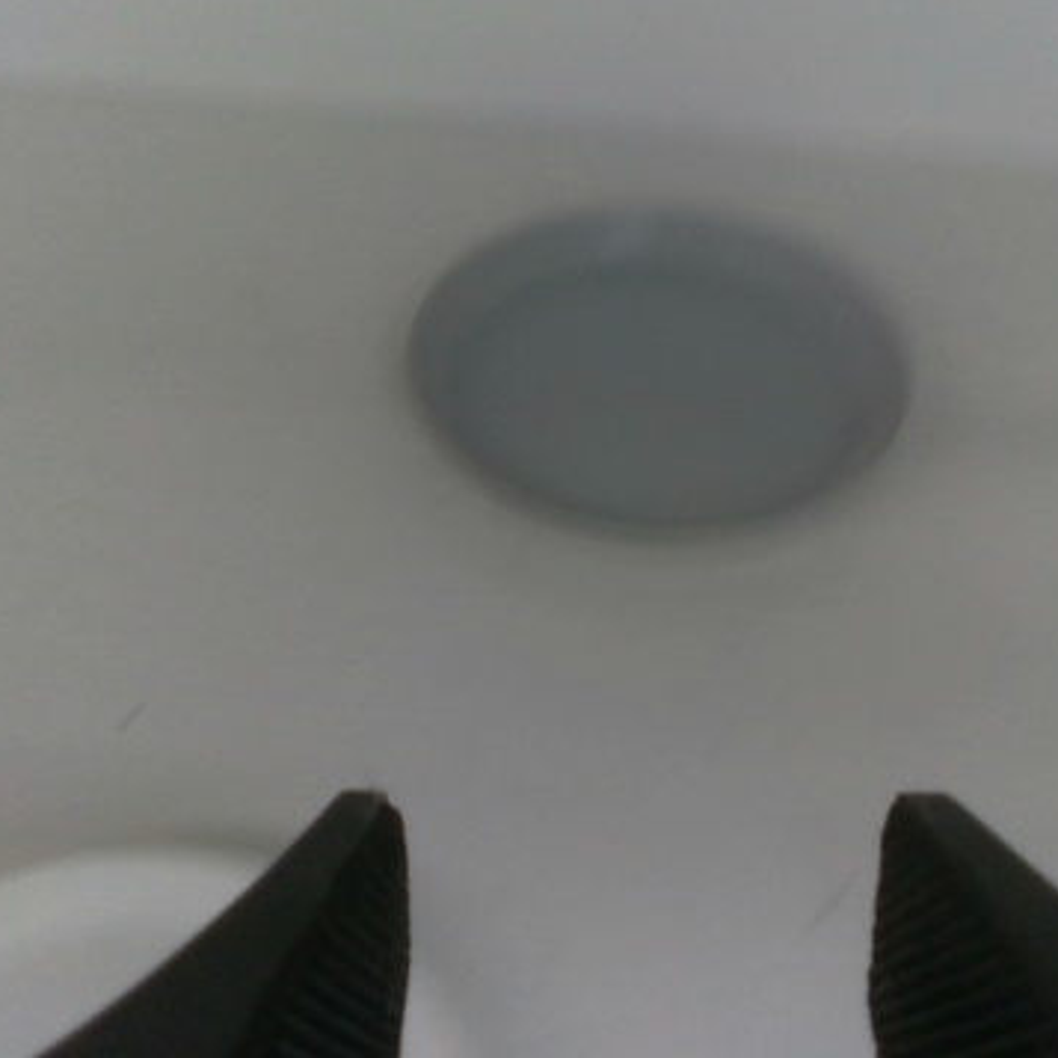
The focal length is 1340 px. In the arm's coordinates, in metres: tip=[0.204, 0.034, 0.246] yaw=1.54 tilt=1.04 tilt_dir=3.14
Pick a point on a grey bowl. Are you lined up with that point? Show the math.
Grey bowl: pixel (662, 368)
Spot straight below the gripper: below the image
Gap right in the image ≈ 0.011 m
Gap up in the image ≈ 0.311 m
Image right, in the arm's axes = (cos(yaw), sin(yaw)) = (cos(1.54), sin(1.54)) = (0.031, 1.000)
Image up, in the arm's axes = (-sin(yaw), cos(yaw)) = (-1.000, 0.031)
Move = gap right × image right + gap up × image up = 0.011 × (0.031, 1.000) + 0.311 × (-1.000, 0.031) = (-0.311, 0.021) m
New position = tip + move = (0.204, 0.034) + (-0.311, 0.021) = (-0.107, 0.055) m
Length of the move = √((-0.311)² + 0.021²) = 0.312 m
Lined up (within 0.02 m)? 0.312 ≥ 0.02, so no
